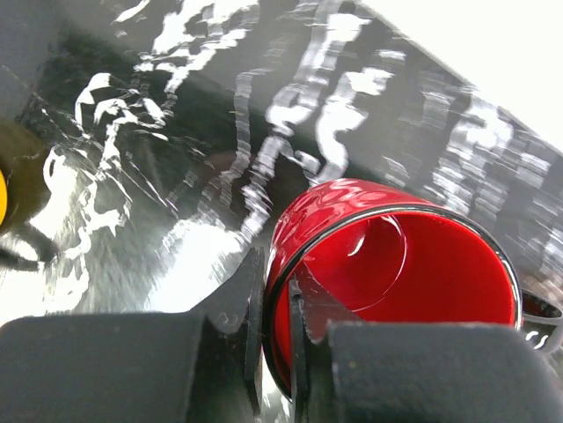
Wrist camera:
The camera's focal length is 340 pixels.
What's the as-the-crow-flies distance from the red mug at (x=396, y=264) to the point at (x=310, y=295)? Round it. 11 centimetres
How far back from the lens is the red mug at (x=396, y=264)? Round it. 19 centimetres
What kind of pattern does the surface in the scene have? It is dark with irregular white, marble-like streaks.
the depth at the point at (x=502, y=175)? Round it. 32 centimetres
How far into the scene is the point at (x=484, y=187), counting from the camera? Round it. 32 centimetres
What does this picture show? Black gripper fingers are at the rim of a shiny red cup with a dark edge, above a glossy dark surface with white streaks, with a partly visible dark round object with some yellow at the left edge.
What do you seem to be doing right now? Grasping or releasing a cup
